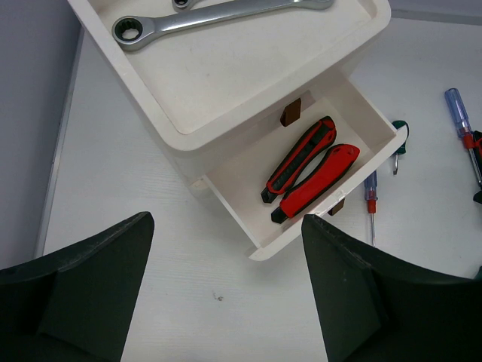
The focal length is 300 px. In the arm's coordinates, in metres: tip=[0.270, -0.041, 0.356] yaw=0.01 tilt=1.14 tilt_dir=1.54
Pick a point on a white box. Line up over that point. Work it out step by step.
White box: at (188, 128)
Where the gripper would land: (218, 249)
Error right in the picture ≈ -0.032 m
Error up in the picture ≈ 0.097 m
Picture right, in the arm's axes = (cos(yaw), sin(yaw)) = (cos(0.01), sin(0.01)) = (1.000, 0.010)
Picture up, in the arm's axes = (-sin(yaw), cos(yaw)) = (-0.010, 1.000)
Move = error right × picture right + error up × picture up = -0.032 × (1.000, 0.010) + 0.097 × (-0.010, 1.000) = (-0.033, 0.097) m
Target = tip + move = (0.270, -0.041) + (-0.033, 0.097) = (0.237, 0.056) m
Distance to move = √((-0.033)² + 0.097²) = 0.102 m
Lined up before moving (within 0.02 m)? 0.102 ≥ 0.02, so no
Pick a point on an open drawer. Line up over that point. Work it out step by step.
Open drawer: at (283, 238)
Where the gripper would land: (218, 249)
Error right in the picture ≈ 0.074 m
Error up in the picture ≈ 0.006 m
Picture right, in the arm's axes = (cos(yaw), sin(yaw)) = (cos(0.01), sin(0.01)) = (1.000, 0.010)
Picture up, in the arm's axes = (-sin(yaw), cos(yaw)) = (-0.010, 1.000)
Move = error right × picture right + error up × picture up = 0.074 × (1.000, 0.010) + 0.006 × (-0.010, 1.000) = (0.074, 0.007) m
Target = tip + move = (0.270, -0.041) + (0.074, 0.007) = (0.344, -0.034) m
Distance to move = √(0.074² + 0.007²) = 0.074 m
Lined up before moving (within 0.02 m)? 0.074 ≥ 0.02, so no
